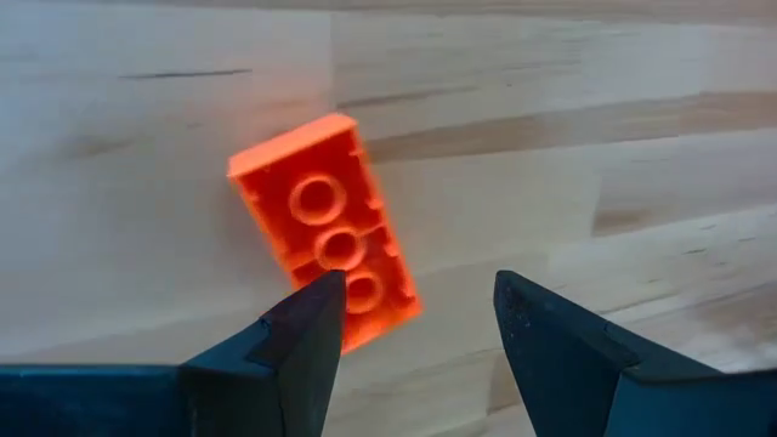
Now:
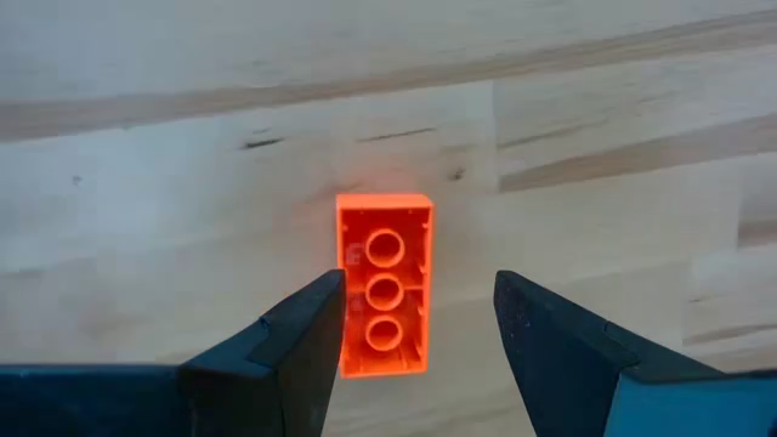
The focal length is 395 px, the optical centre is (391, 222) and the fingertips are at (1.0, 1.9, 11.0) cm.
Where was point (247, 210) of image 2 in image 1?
out of view
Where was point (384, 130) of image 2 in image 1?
[168, 67]
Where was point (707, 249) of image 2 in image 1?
[567, 238]
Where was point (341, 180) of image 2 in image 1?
[107, 137]
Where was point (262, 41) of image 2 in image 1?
out of view
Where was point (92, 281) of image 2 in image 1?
out of view
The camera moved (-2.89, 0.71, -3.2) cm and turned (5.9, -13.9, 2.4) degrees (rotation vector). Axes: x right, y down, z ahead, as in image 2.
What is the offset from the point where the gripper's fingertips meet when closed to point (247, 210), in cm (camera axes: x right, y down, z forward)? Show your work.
Match in image 1: out of view, so can't triangulate
Depth by eye ≈ 14.4 cm
Right of the camera = (x - centre x) · depth / focal length = (247 - 391) · 14.4 / 395 = -5.2 cm
Down from the camera = (y - centre y) · depth / focal length = (210 - 222) · 14.4 / 395 = -0.4 cm
From the fingertips = (right, down, depth) - fingertips = (-5.2, -0.4, 14.4) - (1.0, 1.9, 11.0) = (-6.2, -2.3, 3.4) cm
Between the fingers? no
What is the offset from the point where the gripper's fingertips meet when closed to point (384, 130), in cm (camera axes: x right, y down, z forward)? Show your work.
Match in image 1: (168, 67)
Lens distortion: small
Without the rotation = (168, 67) rotated by (-5.9, 13.9, -2.4) degrees = (281, 131)
Shift in x = 281 - 384 = -103 px
Pixels from centre = 281 - 391 = -110 px
Depth = (focal length · move right - pixels from centre · move ahead) / shift = (395 · (-2.89) - (-110) · (-3.2)) / (-103) = (-1141.55 - 352) / (-103) = -1493.55 / (-103) = 14.5 cm
Right of the camera = (x - centre x) · depth / focal length = (384 - 391) · 14.5 / 395 = -0.3 cm
Down from the camera = (y - centre y) · depth / focal length = (130 - 222) · 14.5 / 395 = -3.4 cm
From the fingertips = (right, down, depth) - fingertips = (-0.3, -3.4, 14.5) - (1.0, 1.9, 11.0) = (-1.3, -5.3, 3.5) cm
Between the fingers? no
